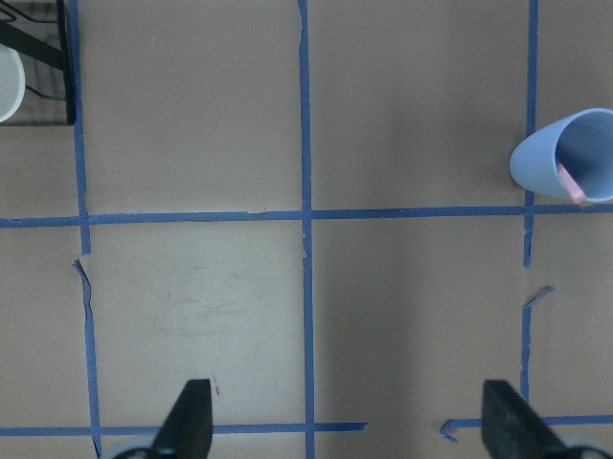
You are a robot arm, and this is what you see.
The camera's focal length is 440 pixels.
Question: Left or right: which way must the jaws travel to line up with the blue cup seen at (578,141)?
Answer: Right, that's it.

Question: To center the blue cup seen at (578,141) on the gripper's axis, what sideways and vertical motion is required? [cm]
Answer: To center the blue cup seen at (578,141) on the tool axis, the gripper moves 25.1 cm to the right and 11.5 cm up.

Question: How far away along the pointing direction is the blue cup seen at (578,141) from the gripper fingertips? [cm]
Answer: The blue cup seen at (578,141) is 29.5 cm ahead.

